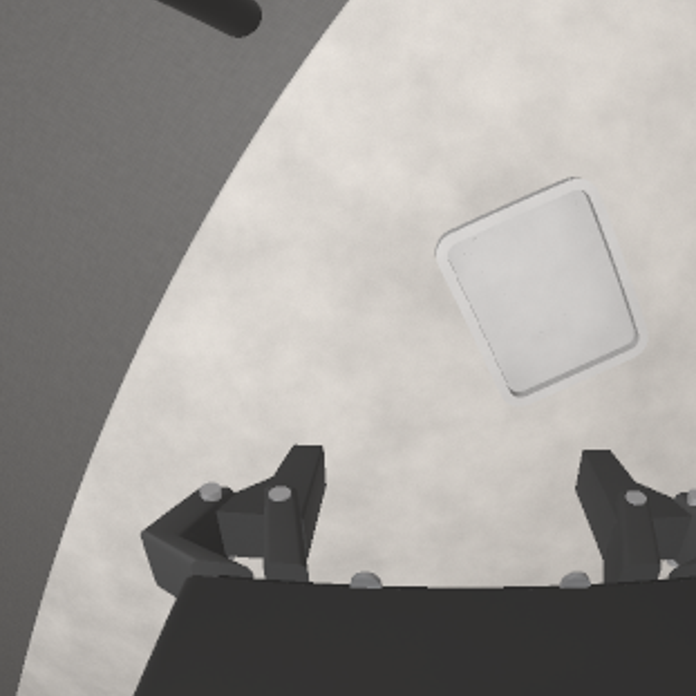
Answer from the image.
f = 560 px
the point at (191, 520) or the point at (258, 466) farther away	The point at (258, 466)
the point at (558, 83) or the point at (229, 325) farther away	The point at (229, 325)
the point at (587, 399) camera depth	326 millimetres
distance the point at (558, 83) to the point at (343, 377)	208 millimetres
